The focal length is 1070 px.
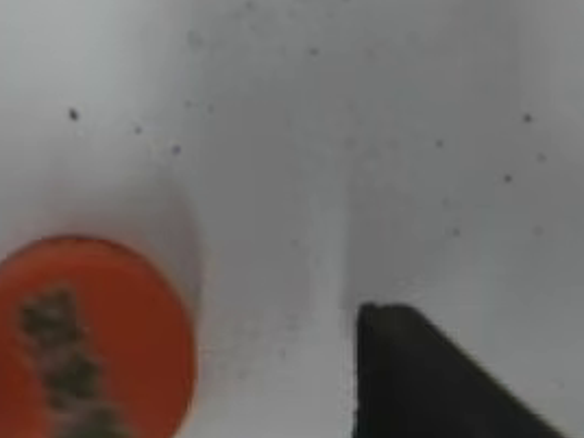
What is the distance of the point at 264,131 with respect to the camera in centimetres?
13.7

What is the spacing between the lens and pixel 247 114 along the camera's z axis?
0.448 feet

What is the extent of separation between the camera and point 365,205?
0.14m

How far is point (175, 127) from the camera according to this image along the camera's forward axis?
0.14m

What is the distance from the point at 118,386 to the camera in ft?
0.42

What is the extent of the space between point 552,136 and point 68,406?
6.8 cm

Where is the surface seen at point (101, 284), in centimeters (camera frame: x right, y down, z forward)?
(-2.3, 0.8, 12.8)

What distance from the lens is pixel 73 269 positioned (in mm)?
129

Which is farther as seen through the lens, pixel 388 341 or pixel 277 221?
pixel 277 221

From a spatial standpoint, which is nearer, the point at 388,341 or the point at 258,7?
the point at 388,341

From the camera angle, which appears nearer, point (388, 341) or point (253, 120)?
point (388, 341)

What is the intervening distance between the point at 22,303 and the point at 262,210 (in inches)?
1.29

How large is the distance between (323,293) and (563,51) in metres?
0.04

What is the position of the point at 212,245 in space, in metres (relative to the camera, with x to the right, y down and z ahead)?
(-0.010, 0.003, 0.140)

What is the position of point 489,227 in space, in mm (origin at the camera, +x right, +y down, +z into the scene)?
(24, 1, 139)

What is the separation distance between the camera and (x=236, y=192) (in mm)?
138

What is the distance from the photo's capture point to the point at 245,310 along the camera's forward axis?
141mm

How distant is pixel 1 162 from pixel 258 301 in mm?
38

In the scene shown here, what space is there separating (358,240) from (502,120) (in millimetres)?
23

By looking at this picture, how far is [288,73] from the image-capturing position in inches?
5.34

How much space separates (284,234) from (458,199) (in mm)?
22
